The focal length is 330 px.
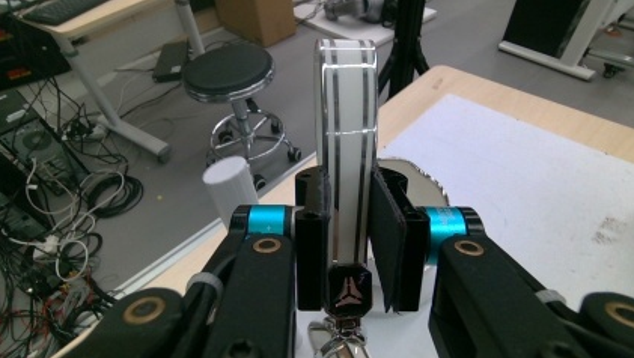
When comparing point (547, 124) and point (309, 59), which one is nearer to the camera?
point (547, 124)

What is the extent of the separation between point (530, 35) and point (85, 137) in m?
2.385

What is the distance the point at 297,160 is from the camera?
4.624 feet

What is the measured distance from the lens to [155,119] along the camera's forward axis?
1.689 metres

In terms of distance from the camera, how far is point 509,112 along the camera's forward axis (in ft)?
1.896

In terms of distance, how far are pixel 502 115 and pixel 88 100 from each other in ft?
6.892

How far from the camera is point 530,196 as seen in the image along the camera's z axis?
431mm

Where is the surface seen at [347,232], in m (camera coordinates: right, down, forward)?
(0.009, 0.016, 0.097)

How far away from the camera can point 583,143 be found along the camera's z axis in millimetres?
510

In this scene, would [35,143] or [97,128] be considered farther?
[97,128]

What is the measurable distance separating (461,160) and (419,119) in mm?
109

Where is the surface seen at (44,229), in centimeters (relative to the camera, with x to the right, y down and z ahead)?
(-103.3, 19.1, 122.7)

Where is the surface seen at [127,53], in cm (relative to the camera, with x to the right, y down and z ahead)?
(-116.1, -77.0, 198.5)

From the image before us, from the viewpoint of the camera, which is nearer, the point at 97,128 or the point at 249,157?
the point at 249,157

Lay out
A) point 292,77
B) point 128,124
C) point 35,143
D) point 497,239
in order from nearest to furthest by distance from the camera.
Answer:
point 497,239
point 35,143
point 128,124
point 292,77

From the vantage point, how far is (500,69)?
179.5cm

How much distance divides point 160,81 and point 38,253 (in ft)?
3.798

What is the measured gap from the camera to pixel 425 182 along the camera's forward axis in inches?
13.81

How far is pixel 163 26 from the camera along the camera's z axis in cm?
205.8

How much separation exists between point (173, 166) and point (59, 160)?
1.415 feet

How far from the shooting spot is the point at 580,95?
1595 millimetres

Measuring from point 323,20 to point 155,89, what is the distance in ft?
4.011

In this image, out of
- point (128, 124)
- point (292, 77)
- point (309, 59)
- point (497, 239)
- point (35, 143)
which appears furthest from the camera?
point (309, 59)
